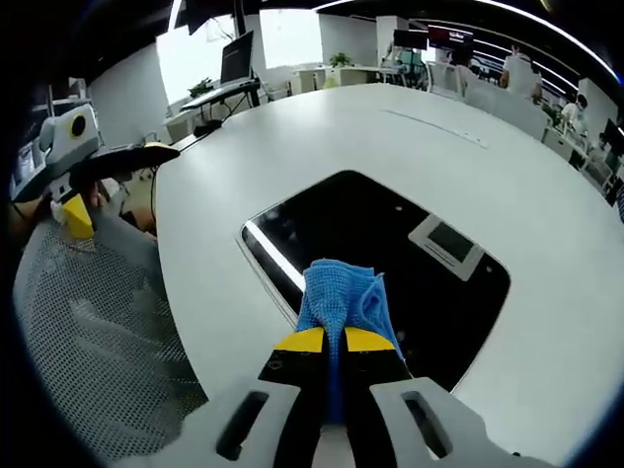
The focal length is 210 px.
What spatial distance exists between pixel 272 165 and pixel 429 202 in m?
0.23

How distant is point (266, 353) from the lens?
12.3cm

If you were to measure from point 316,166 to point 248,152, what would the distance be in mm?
157

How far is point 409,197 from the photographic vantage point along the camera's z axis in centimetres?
21.0

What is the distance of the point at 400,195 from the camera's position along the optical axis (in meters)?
0.21

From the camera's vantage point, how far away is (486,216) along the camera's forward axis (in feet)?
0.58

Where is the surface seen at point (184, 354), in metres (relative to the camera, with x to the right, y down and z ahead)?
(-0.110, 0.101, 0.128)

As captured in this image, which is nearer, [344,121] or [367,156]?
[367,156]

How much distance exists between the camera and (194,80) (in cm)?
280.2

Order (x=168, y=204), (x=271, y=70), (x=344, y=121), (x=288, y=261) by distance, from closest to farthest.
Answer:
(x=288, y=261)
(x=168, y=204)
(x=344, y=121)
(x=271, y=70)

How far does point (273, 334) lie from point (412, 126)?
46.5cm

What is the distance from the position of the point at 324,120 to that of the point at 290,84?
4.94 m

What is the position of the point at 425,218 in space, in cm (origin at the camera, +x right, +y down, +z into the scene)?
(11.0, -1.5, 18.1)

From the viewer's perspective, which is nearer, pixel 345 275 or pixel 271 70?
pixel 345 275

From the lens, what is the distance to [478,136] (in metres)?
0.35

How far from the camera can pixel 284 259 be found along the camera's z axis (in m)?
0.17

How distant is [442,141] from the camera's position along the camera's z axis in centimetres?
31.6

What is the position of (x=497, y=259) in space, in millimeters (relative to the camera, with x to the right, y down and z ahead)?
(176, 24, 138)

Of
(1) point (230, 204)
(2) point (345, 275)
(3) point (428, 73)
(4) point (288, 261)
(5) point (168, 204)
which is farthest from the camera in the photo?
(3) point (428, 73)

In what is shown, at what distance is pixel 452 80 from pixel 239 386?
2.43 metres

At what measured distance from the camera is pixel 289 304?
0.473 ft

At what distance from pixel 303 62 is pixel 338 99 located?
487.7 cm

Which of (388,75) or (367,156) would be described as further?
(388,75)
